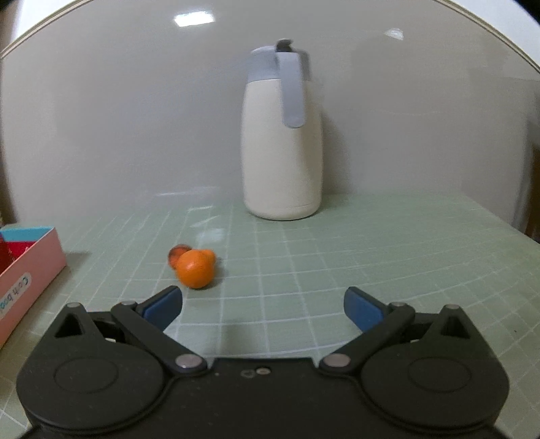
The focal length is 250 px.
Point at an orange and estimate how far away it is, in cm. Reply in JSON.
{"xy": [195, 268], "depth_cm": 22.8}
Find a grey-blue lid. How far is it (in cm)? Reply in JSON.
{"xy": [263, 66], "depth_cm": 30.1}
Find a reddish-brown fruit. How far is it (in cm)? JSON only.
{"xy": [177, 252], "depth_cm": 25.8}
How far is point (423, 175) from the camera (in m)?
0.493
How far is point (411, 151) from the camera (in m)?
0.470
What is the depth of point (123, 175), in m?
0.467
